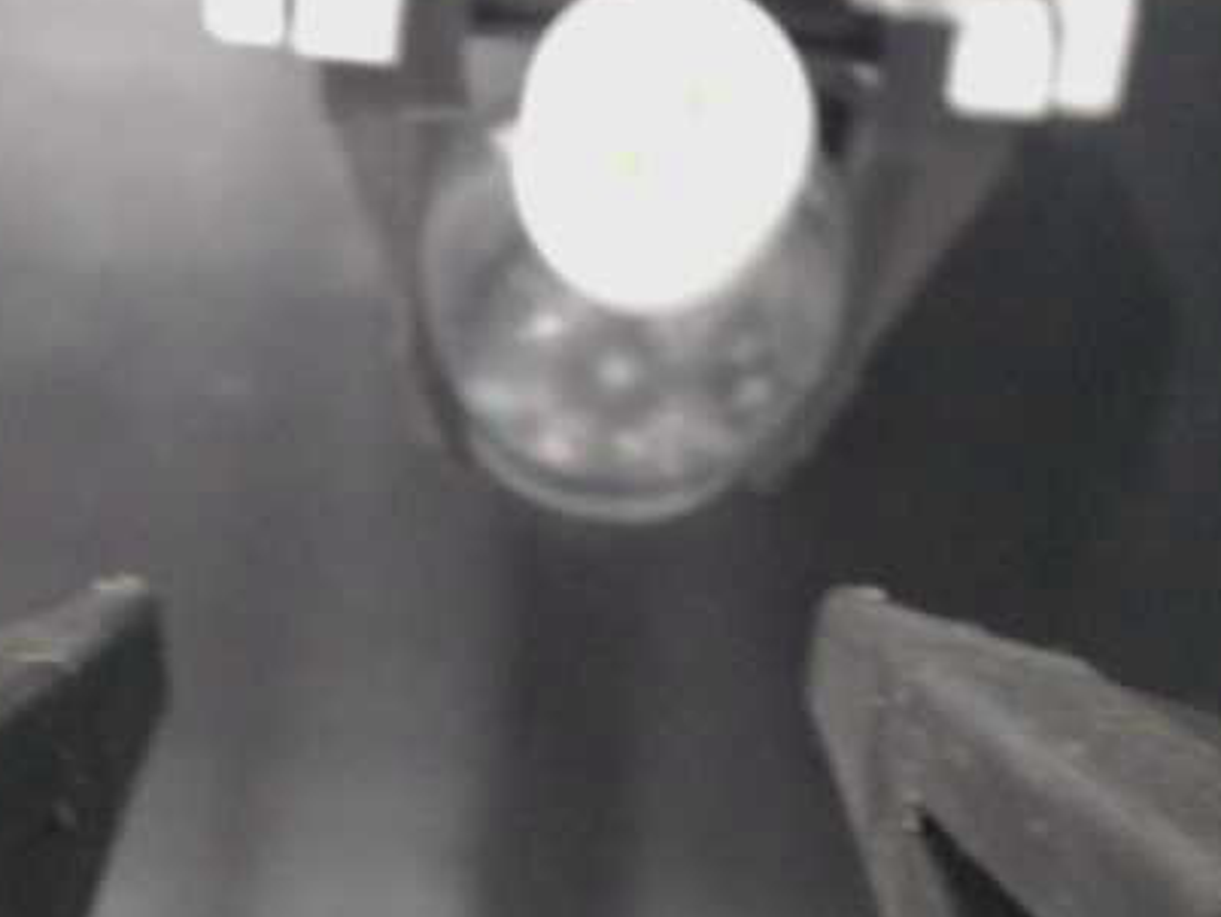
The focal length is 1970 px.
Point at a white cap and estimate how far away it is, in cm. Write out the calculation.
Location: (660, 138)
Edge pixels: (521, 95), (803, 189)
Size in pixels = sqrt((803 - 521)^2 + (189 - 95)^2) = 297 px
Actual size ≈ 3.5 cm
Depth = focal length * actual size / size in pixels = 1970 * 3.5 / 297 = 23.2 cm
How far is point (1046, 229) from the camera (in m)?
0.417
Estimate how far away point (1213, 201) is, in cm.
41.5
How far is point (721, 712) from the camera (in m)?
0.415
